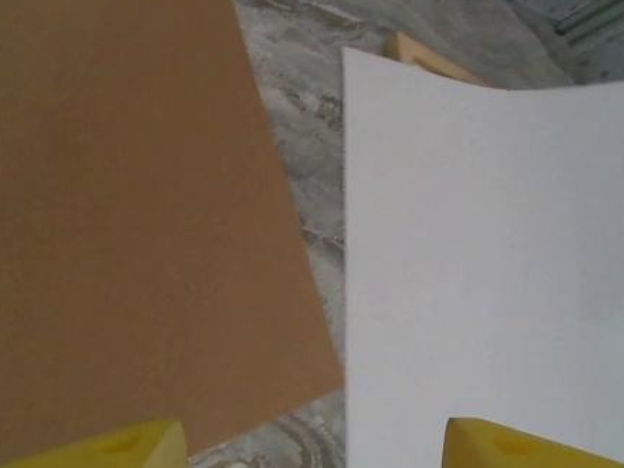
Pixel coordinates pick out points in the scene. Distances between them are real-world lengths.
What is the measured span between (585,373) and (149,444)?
1.263ft

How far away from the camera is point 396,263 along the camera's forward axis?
0.376 meters

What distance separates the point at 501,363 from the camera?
1.290 ft

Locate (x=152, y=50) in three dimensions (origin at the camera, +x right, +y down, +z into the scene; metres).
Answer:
(-0.085, -0.097, 0.298)

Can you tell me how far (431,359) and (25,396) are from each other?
24.5 cm

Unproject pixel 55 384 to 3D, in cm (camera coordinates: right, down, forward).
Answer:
(-10.1, 5.9, 22.0)

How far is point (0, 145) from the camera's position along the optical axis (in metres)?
0.233

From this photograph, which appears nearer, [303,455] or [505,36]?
[303,455]

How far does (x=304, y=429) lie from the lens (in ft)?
0.955

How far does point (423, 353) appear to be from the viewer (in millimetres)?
367

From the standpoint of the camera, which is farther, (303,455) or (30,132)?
(303,455)

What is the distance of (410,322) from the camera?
368 millimetres

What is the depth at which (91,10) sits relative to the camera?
28.0 cm

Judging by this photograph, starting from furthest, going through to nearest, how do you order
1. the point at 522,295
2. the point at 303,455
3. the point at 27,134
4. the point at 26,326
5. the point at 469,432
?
the point at 522,295, the point at 303,455, the point at 27,134, the point at 26,326, the point at 469,432

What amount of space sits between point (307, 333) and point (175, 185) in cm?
10.7

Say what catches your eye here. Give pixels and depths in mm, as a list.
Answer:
- sheet [530,309]: 409 mm

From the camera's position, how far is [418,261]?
15.23 inches

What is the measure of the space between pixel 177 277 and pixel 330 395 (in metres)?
0.109
